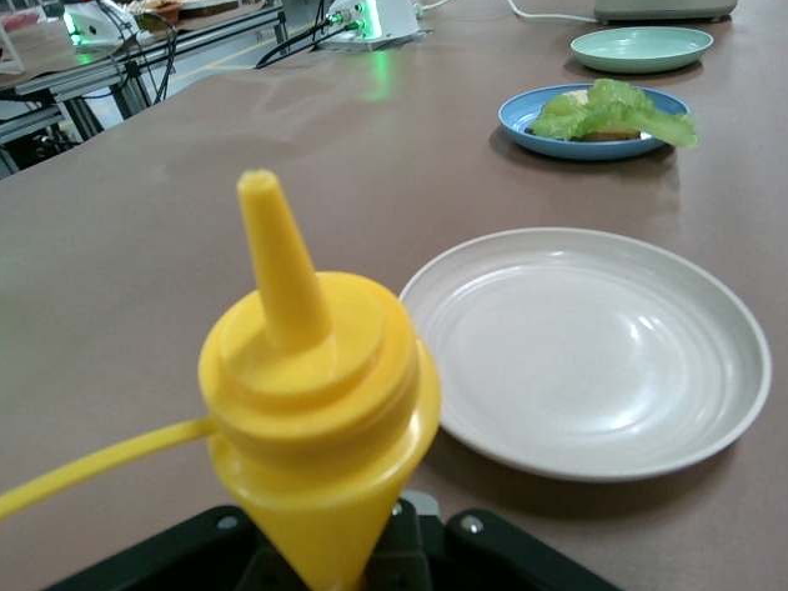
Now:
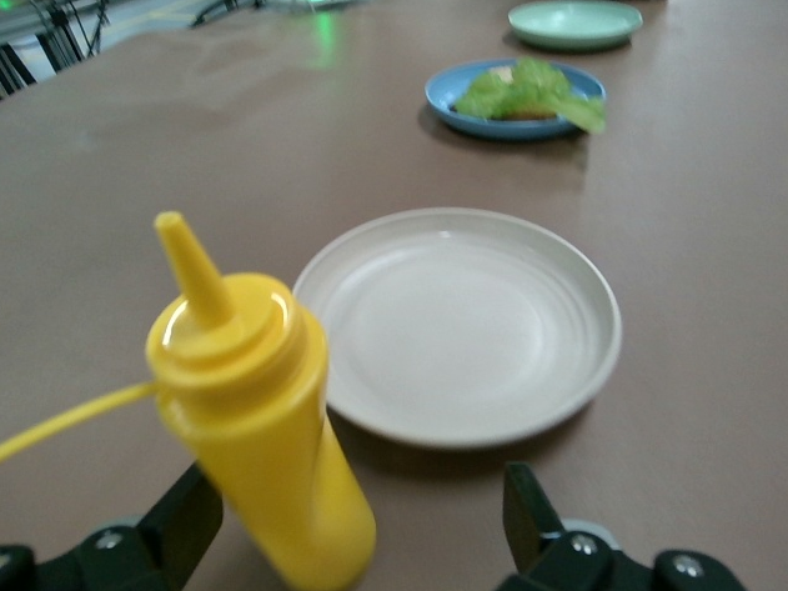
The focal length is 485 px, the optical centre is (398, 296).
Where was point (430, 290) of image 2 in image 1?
[533, 312]
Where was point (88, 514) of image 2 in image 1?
hidden
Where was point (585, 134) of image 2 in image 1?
[671, 152]
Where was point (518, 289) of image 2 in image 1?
[631, 310]
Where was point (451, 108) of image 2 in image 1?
[528, 130]
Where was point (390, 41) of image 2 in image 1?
[450, 73]
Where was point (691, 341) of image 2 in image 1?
out of view
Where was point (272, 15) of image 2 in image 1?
[331, 54]
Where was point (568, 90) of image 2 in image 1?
[653, 108]
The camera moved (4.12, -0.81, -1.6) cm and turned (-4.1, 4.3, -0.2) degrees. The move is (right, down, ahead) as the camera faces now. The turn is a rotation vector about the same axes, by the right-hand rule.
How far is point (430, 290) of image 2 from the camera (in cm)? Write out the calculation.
In image 1: (533, 312)
Lens distortion: small
Corrected for the turn = (533, 312) rotated by (4.1, -4.3, 0.2) degrees = (495, 278)
Parallax in x = 495 - 430 = 65 px
Pixels from centre = 495 - 398 = 97 px
Depth = (focal length * move right - pixels from centre * move ahead) / parallax = (485 * 4.12 - 97 * (-1.6)) / 65 = (1998.2 - (-155.2)) / 65 = 2153.4 / 65 = 33.1 cm
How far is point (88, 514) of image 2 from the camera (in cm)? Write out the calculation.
In image 1: hidden, so can't triangulate
Depth by eye: about 23.5 cm
